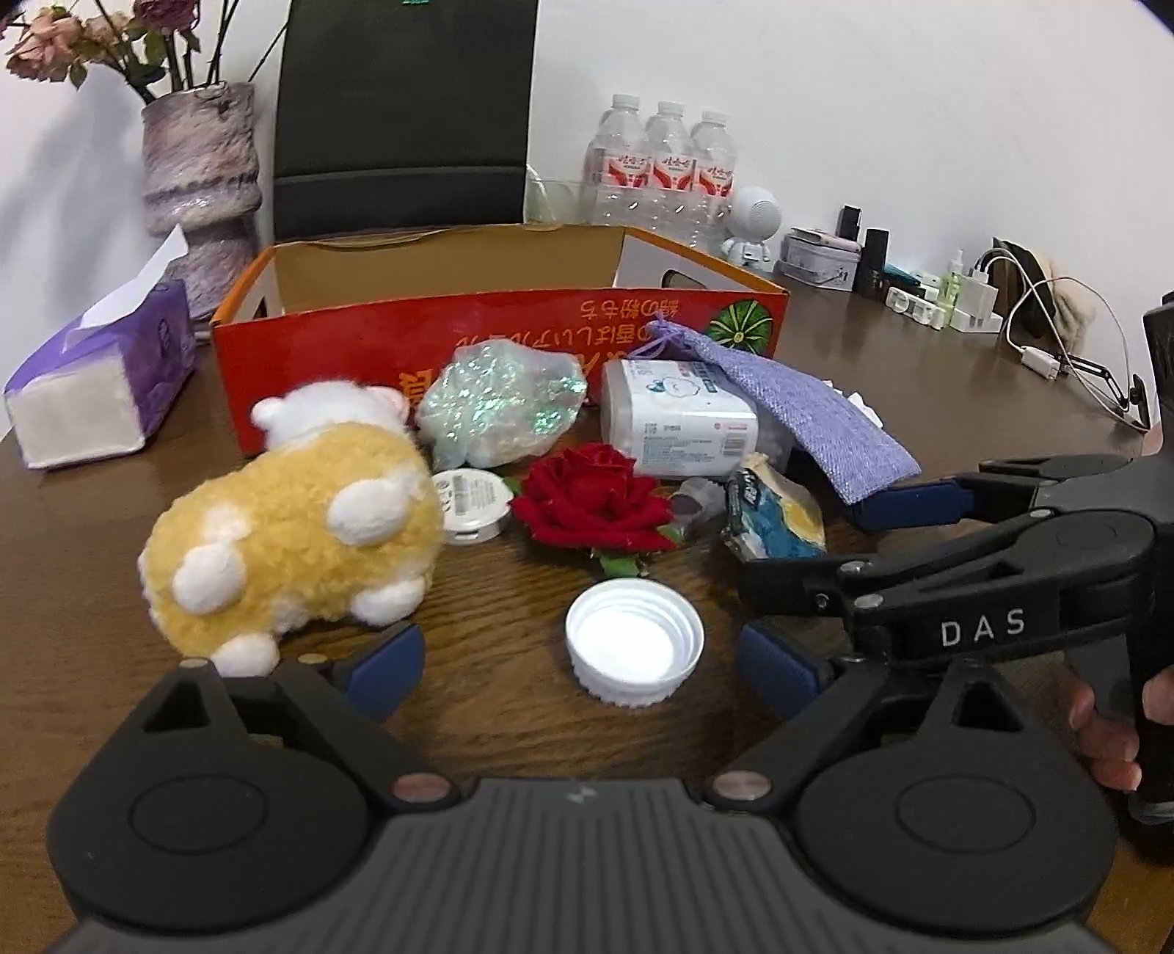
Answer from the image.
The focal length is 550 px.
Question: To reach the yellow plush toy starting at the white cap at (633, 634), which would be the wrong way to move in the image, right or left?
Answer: right

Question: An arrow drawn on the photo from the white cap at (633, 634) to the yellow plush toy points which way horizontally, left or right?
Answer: left

